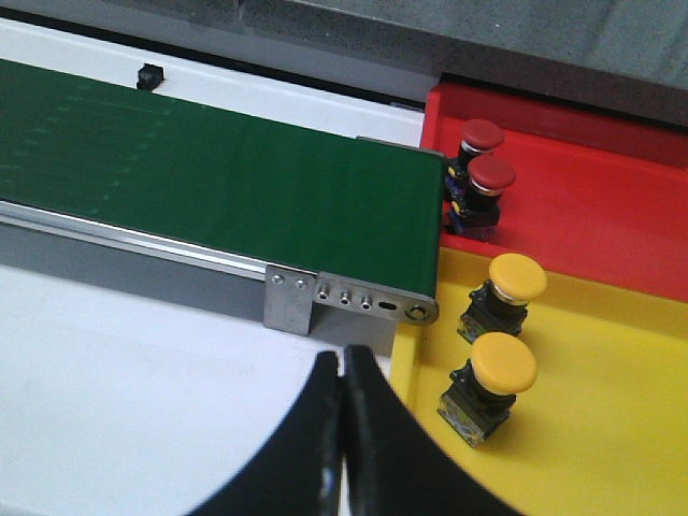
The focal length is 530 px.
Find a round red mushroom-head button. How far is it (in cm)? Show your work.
Position in the image: (490, 172)
Edge pixels: (469, 172), (515, 172)
Apparent span = 515 − 469 = 46 px
Physical span ≈ 3.6 cm
Distance from the camera = focal length × physical span ÷ apparent span = 530 × 3.6 ÷ 46 = 41.5 cm
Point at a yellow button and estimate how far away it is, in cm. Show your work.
Position in the image: (505, 366)
Edge pixels: (471, 363), (535, 363)
Apparent span = 535 − 471 = 64 px
Physical span ≈ 3.6 cm
Distance from the camera = focal length × physical span ÷ apparent span = 530 × 3.6 ÷ 64 = 29.8 cm
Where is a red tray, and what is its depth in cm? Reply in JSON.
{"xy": [596, 204], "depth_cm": 52.6}
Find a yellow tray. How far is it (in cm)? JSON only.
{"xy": [591, 441], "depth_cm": 35.4}
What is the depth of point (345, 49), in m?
0.567
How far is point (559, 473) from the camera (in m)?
0.337
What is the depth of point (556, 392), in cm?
37.6
